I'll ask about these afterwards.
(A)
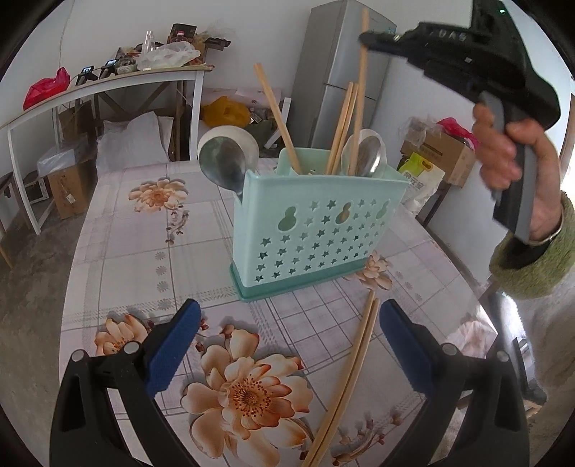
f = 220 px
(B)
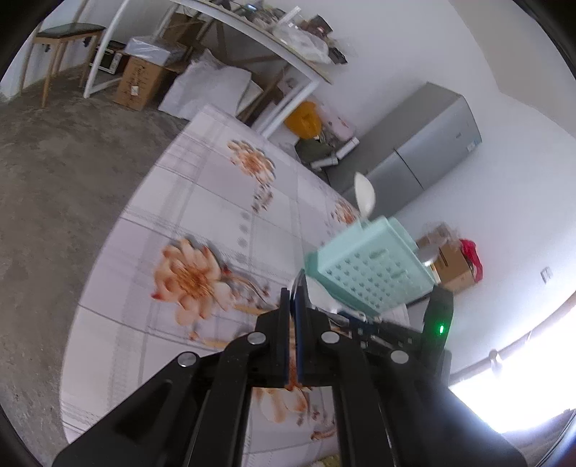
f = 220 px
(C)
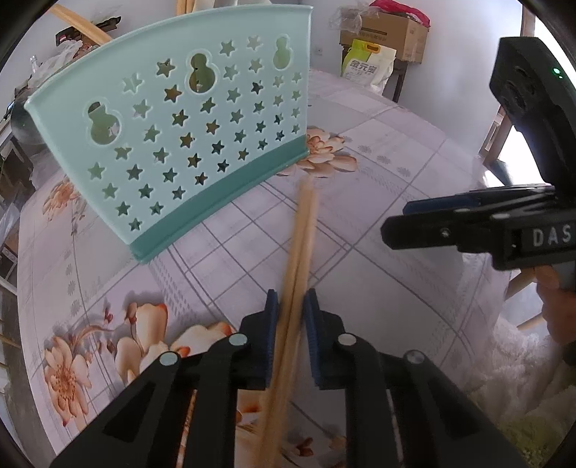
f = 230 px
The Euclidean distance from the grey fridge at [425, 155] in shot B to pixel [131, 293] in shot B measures 2.120 m.
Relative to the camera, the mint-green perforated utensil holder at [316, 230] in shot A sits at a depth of 0.203 m.
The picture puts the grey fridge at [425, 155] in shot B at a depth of 1.574 m.
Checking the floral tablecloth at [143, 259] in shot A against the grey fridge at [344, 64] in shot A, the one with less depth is the floral tablecloth.
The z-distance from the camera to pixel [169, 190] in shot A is 0.352 m.
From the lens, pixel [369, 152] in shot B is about 1.859 m away.
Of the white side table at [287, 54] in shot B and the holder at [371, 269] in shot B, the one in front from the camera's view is the holder.
